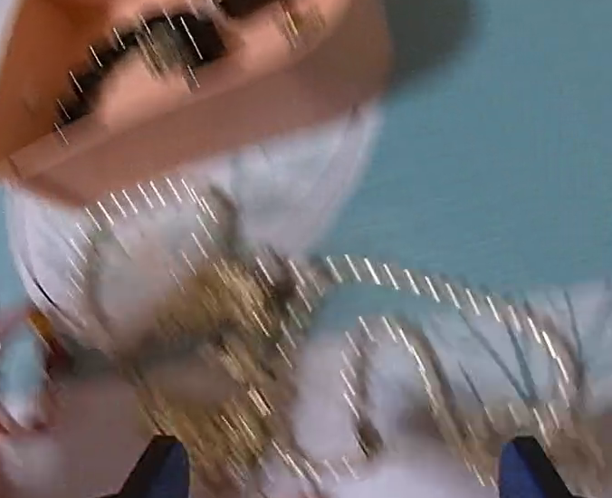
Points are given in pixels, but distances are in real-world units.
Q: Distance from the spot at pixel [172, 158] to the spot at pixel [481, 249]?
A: approx 11.6 centimeters
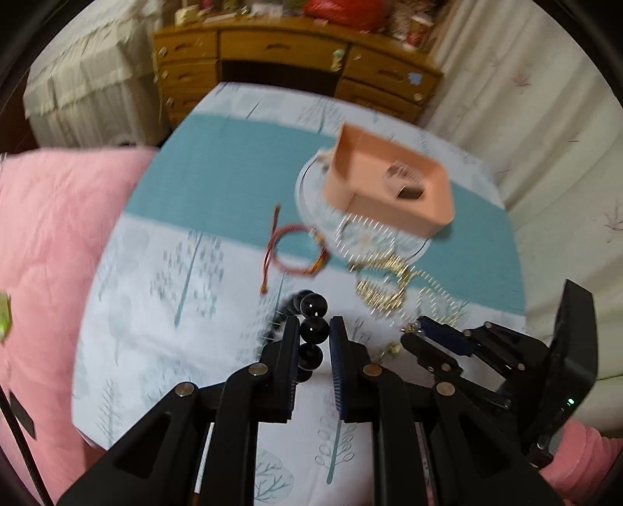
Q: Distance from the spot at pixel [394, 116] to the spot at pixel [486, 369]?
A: approx 93.0 centimeters
